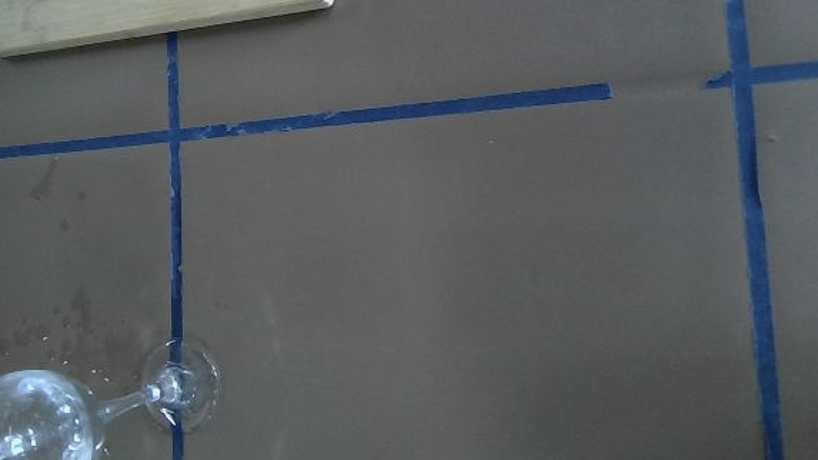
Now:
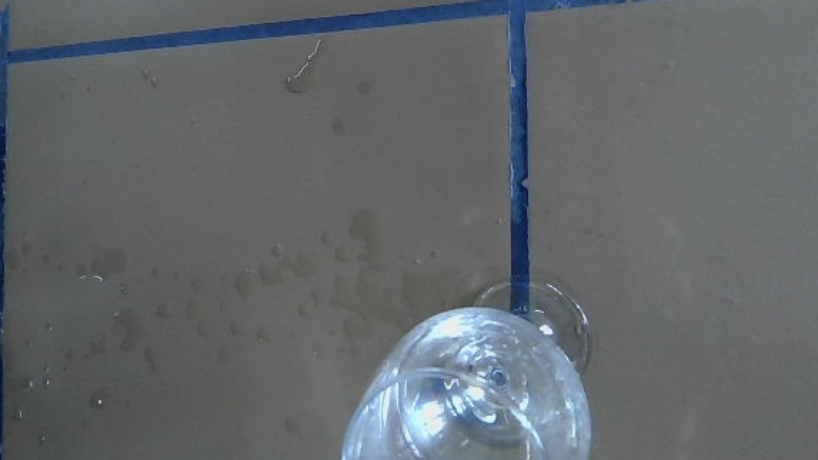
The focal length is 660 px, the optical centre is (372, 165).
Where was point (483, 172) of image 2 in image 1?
[154, 260]
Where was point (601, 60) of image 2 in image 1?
[225, 178]
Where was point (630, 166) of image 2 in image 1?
[242, 255]
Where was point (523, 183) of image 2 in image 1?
[178, 268]
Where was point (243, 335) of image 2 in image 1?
hidden
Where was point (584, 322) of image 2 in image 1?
[216, 371]
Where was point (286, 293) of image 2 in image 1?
[31, 353]
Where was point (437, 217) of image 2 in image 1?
[126, 294]
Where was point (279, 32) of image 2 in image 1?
[27, 152]
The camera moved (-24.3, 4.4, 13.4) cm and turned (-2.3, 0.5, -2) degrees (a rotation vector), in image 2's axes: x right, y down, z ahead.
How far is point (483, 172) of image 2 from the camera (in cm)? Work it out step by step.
Match in image 1: (154, 260)
Lens distortion: small
Without the rotation = (154, 260) rotated by (2.3, -0.5, 2) degrees = (146, 226)
Disparity in x = 146 - 483 = -337 px
Pixels from centre = 146 - 372 = -226 px
Depth = (focal length * move right - pixels from centre * move ahead) / disparity = (660 * (-24.3) - (-226) * 13.4) / (-337) = (-16038 - (-3028.4)) / (-337) = -13009.6 / (-337) = 38.6 cm
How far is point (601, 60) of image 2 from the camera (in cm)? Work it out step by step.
Match in image 1: (225, 178)
Lens distortion: small
Without the rotation = (225, 178) rotated by (2.3, -0.5, 2) degrees = (219, 146)
Disparity in x = 219 - 601 = -382 px
Pixels from centre = 219 - 372 = -153 px
Depth = (focal length * move right - pixels from centre * move ahead) / disparity = (660 * (-24.3) - (-153) * 13.4) / (-382) = (-16038 - (-2050.2)) / (-382) = -13987.8 / (-382) = 36.6 cm
